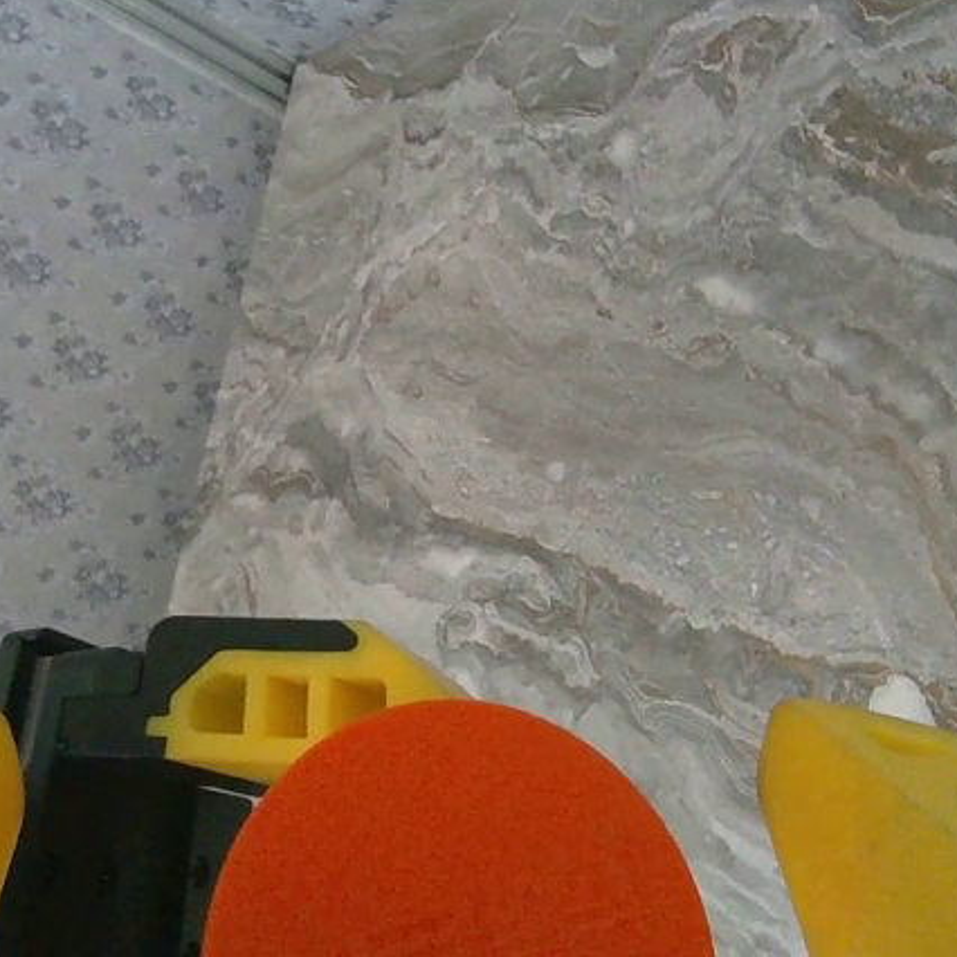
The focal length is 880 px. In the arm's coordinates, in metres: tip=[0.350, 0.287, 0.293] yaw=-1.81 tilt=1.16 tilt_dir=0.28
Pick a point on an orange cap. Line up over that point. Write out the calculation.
Orange cap: at (450, 827)
Where the gripper would land: (390, 751)
Gap right in the picture ≈ 0.008 m
Gap up in the picture ≈ -0.007 m
Picture right, in the arm's axes = (cos(yaw), sin(yaw)) = (cos(-1.81), sin(-1.81)) = (-0.237, -0.972)
Picture up, in the arm's axes = (-sin(yaw), cos(yaw)) = (0.972, -0.237)
Move = gap right · picture right + gap up · picture up = 0.008 · (-0.237, -0.972) + (-0.007) · (0.972, -0.237) = (-0.009, -0.006) m
New position = tip + move = (0.350, 0.287) + (-0.009, -0.006) = (0.341, 0.281) m
Length of the move = √((-0.009)² + (-0.006)²) = 0.011 m
Already lined up (within 0.02 m)? 0.011 < 0.02, so yes
